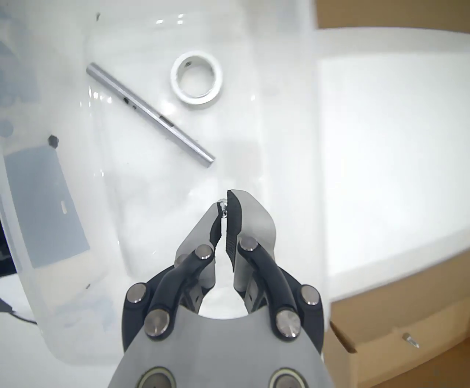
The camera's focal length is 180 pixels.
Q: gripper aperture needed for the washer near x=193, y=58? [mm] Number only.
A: 52
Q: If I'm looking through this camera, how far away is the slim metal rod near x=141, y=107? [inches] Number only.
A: 7.2
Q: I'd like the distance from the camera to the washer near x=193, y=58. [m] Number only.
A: 0.176
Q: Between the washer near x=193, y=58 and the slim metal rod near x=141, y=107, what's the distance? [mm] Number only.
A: 74
